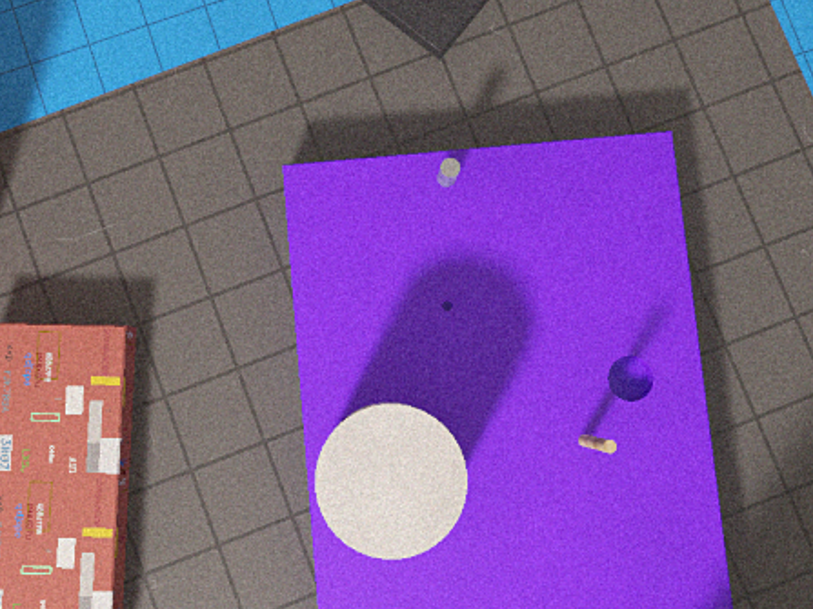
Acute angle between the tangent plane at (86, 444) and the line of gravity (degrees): 90
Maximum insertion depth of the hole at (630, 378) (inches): 0.4
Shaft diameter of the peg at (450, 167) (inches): 0.3
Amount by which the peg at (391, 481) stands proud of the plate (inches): 2.1
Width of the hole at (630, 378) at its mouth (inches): 0.7
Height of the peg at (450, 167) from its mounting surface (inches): 0.8
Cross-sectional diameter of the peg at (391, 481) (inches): 2.1
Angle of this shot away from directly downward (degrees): 5
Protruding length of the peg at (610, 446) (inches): 1.9
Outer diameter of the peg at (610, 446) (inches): 0.2
